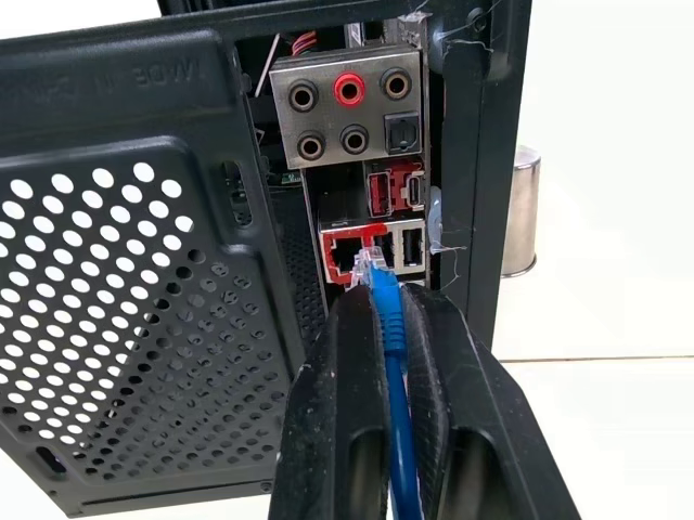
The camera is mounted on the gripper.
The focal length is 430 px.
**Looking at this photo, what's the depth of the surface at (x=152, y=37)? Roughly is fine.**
9 cm.

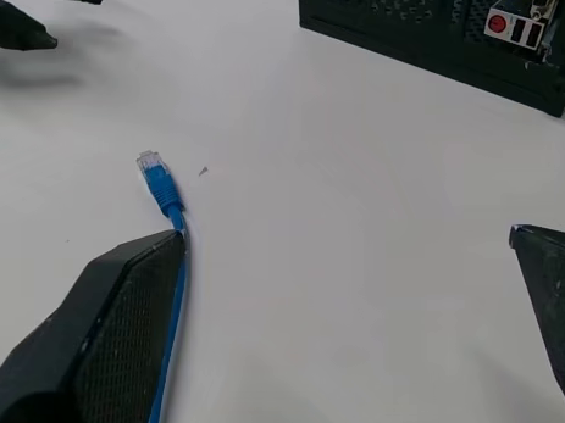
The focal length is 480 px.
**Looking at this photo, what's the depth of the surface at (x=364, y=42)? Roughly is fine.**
31 cm.

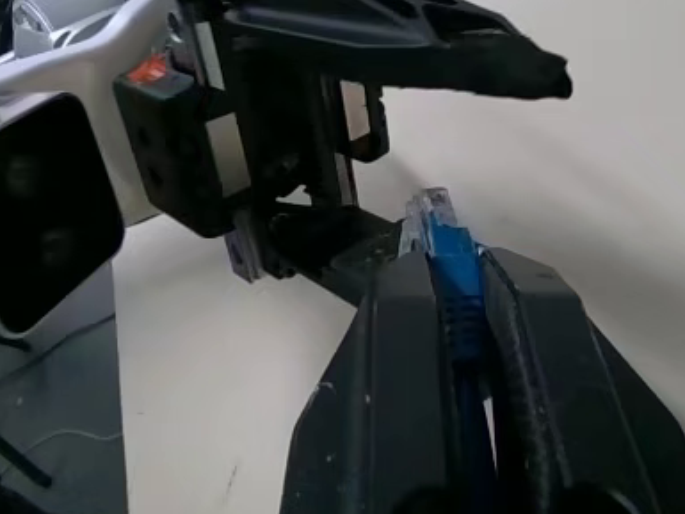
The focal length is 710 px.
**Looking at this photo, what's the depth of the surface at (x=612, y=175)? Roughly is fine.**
22 cm.

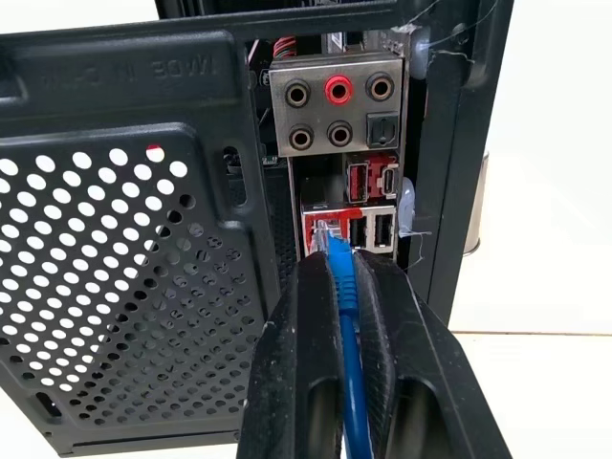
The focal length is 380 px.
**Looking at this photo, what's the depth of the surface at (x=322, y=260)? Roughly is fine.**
9 cm.

